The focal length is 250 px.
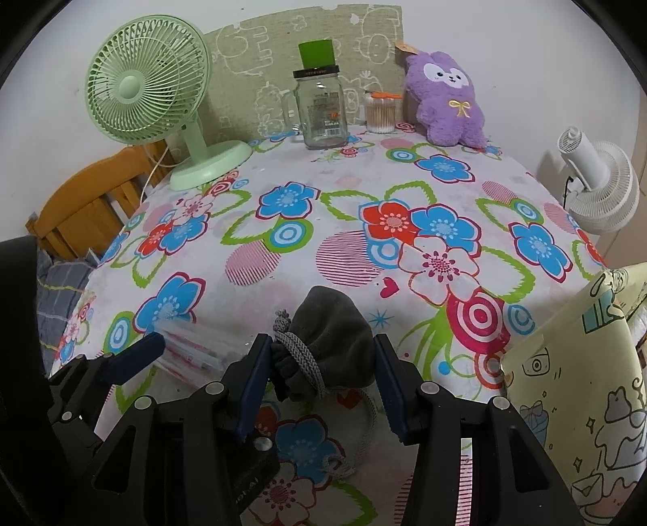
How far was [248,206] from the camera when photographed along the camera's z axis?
0.283 meters

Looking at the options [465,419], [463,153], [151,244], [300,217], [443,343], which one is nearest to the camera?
[465,419]

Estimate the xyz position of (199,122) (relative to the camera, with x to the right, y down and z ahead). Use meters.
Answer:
(-0.223, -0.282, 0.351)

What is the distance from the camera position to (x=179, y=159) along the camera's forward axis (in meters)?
0.488

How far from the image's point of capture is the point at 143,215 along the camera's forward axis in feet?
1.104

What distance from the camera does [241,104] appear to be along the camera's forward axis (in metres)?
0.411

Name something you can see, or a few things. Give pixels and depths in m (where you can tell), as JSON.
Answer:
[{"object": "yellow cartoon-print bag", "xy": [578, 397]}, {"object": "grey drawstring pouch", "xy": [332, 344], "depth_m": 0.113}, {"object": "knotted cord", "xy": [303, 356]}, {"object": "white fan", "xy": [603, 190]}]

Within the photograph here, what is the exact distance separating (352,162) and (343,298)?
257mm

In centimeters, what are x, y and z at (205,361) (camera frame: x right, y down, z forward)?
(-7.6, 5.5, 14.3)

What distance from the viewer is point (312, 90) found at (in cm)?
29.5

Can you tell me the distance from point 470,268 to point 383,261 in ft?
0.243

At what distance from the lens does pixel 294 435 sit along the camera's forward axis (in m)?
0.122

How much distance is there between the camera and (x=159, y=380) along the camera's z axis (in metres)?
0.150

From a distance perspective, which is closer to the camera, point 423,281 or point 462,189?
point 423,281

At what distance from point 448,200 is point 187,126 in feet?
1.393

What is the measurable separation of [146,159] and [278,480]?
642 millimetres

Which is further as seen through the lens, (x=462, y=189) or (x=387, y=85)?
(x=387, y=85)

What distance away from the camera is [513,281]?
161 millimetres
